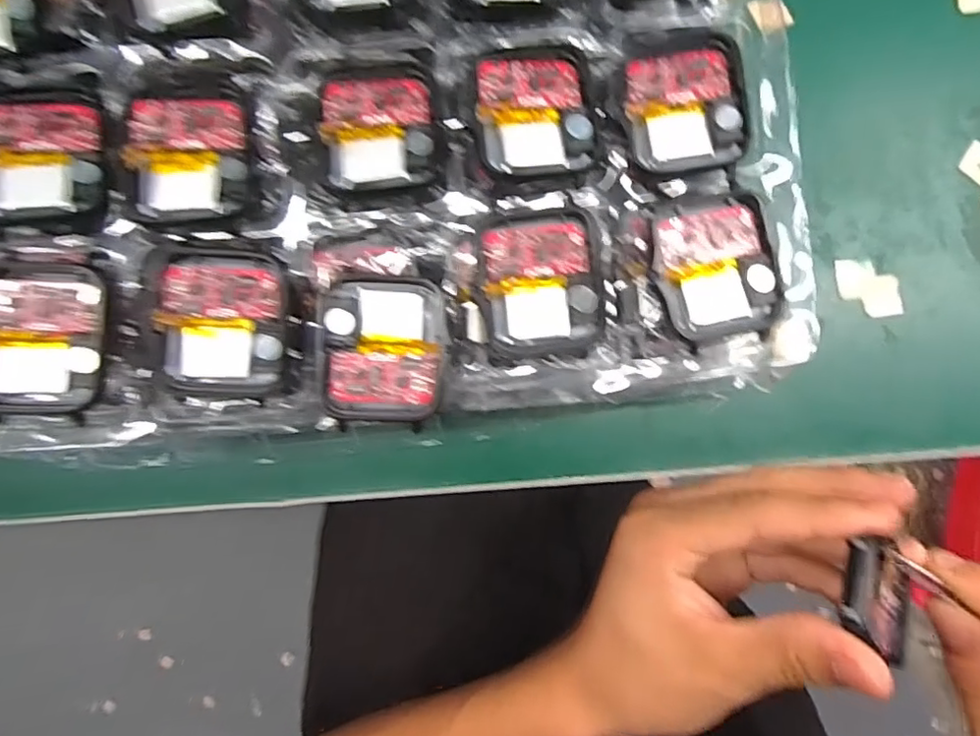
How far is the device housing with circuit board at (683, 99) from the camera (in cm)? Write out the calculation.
Endpoints: (674, 40), (674, 177)
Actual size ~ 4.2 cm
Size in the image = 177 - 40 = 137 px
Focal length ~ 590 px
Depth = focal length * actual size / size in the image = 590 * 4.2 / 137 = 18.1 cm
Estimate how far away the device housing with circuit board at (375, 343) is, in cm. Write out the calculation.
Endpoints: (383, 281), (383, 421)
Actual size ~ 4.2 cm
Size in the image = 421 - 281 = 140 px
Depth = focal length * actual size / size in the image = 590 * 4.2 / 140 = 17.7 cm
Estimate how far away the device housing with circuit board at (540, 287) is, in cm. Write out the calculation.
Endpoints: (541, 215), (540, 357)
Actual size ~ 4.3 cm
Size in the image = sqrt((541 - 540)**2 + (357 - 215)**2) = 142 px
Depth = focal length * actual size / size in the image = 590 * 4.3 / 142 = 17.9 cm
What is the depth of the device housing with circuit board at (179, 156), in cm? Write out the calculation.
Endpoints: (184, 89), (184, 225)
Actual size ~ 4.0 cm
Size in the image = 225 - 89 = 136 px
Depth = focal length * actual size / size in the image = 590 * 4.0 / 136 = 17.4 cm
